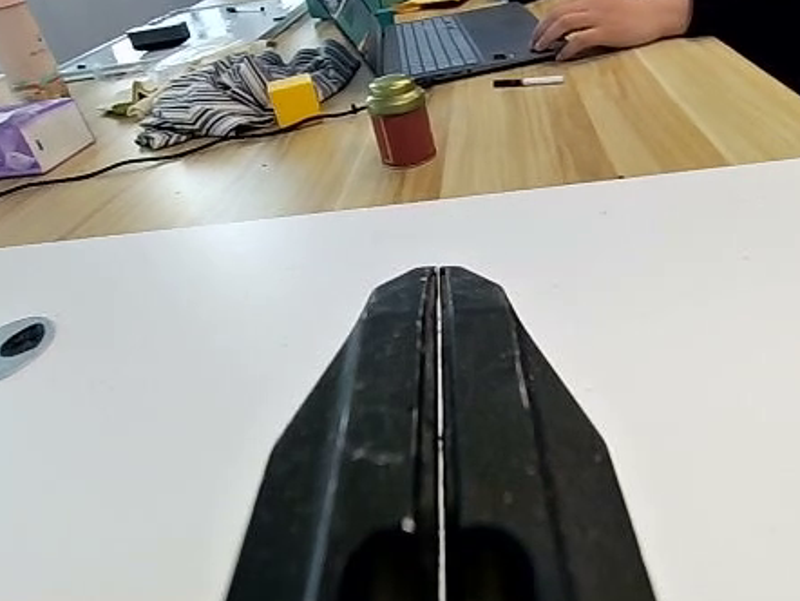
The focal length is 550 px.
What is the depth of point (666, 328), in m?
0.271
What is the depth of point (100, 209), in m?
0.542
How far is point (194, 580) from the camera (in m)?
0.203
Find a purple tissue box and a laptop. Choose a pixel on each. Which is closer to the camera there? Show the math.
Purple tissue box: at (22, 140), depth ≈ 61.7 cm
Laptop: at (437, 49), depth ≈ 78.4 cm
Compare the depths: 61.7 < 78.4
Closer: purple tissue box
